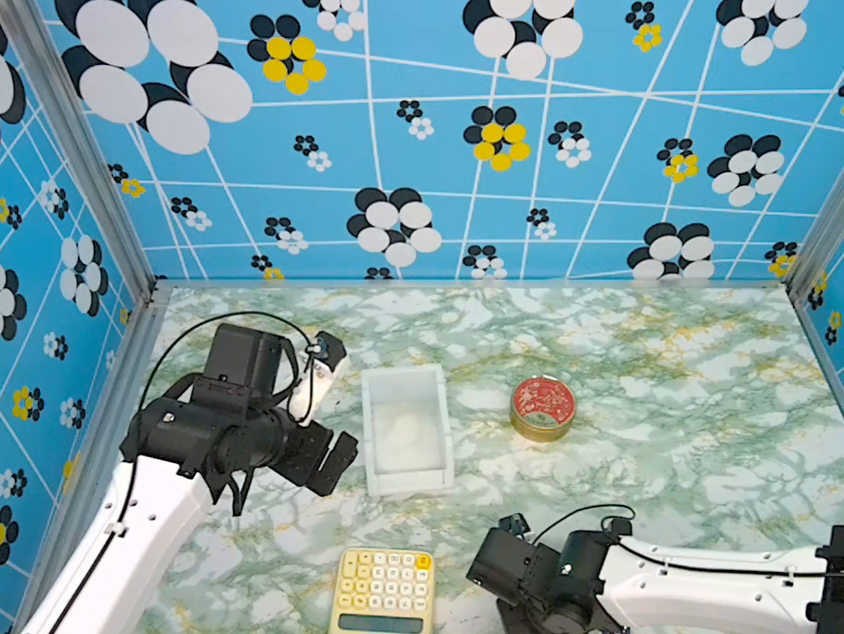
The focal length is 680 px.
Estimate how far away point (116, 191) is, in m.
1.11
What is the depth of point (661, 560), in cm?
56.0
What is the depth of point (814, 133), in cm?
103.1
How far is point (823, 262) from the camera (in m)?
1.18
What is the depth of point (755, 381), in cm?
109.1
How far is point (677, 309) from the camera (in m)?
1.19
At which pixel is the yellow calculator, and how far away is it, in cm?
(384, 597), 85.3 cm
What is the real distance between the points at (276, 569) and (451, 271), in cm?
61.0
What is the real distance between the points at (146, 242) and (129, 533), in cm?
84.5
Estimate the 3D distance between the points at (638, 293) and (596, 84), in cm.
39.6
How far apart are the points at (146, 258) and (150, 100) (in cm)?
32.2
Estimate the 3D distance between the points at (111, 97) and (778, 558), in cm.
100.2
